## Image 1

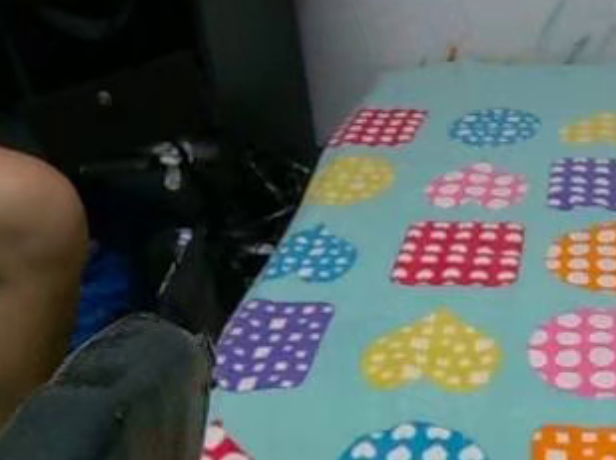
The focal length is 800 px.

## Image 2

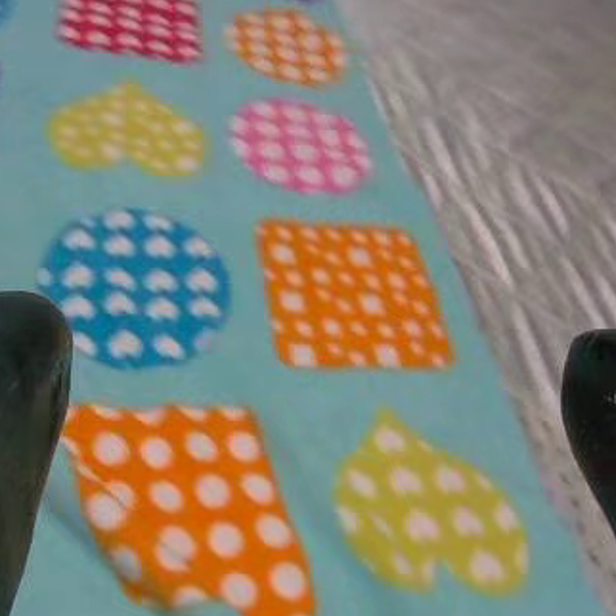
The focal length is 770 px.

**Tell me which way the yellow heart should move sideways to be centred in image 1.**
Left

